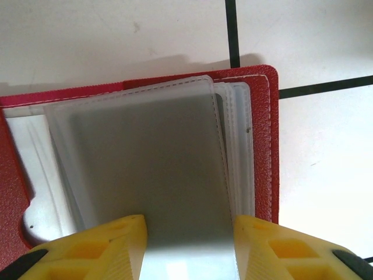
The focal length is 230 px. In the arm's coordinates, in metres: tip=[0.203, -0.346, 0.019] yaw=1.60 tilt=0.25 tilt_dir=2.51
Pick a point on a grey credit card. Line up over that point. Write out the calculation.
Grey credit card: pixel (186, 199)
Where the gripper would land: (188, 222)
Offset right in the image ≈ -0.001 m
Offset up in the image ≈ 0.010 m
Image right, in the arm's axes = (cos(yaw), sin(yaw)) = (cos(1.60), sin(1.60)) = (-0.029, 1.000)
Image up, in the arm's axes = (-sin(yaw), cos(yaw)) = (-1.000, -0.029)
Move = offset right × image right + offset up × image up = -0.001 × (-0.029, 1.000) + 0.010 × (-1.000, -0.029) = (-0.010, -0.001) m
Goal = tip + move = (0.203, -0.346) + (-0.010, -0.001) = (0.193, -0.347) m
Distance to move = √((-0.010)² + (-0.001)²) = 0.010 m
Lined up before the move (within 0.02 m)? 0.010 < 0.02, so yes
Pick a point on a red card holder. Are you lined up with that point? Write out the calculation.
Red card holder: pixel (271, 146)
Where the gripper would land: (188, 222)
Offset right in the image ≈ 0.035 m
Offset up in the image ≈ 0.031 m
Image right, in the arm's axes = (cos(yaw), sin(yaw)) = (cos(1.60), sin(1.60)) = (-0.029, 1.000)
Image up, in the arm's axes = (-sin(yaw), cos(yaw)) = (-1.000, -0.029)
Move = offset right × image right + offset up × image up = 0.035 × (-0.029, 1.000) + 0.031 × (-1.000, -0.029) = (-0.032, 0.034) m
Goal = tip + move = (0.203, -0.346) + (-0.032, 0.034) = (0.171, -0.312) m
Distance to move = √((-0.032)² + 0.034²) = 0.047 m
Lined up (within 0.02 m)? 0.047 ≥ 0.02, so no
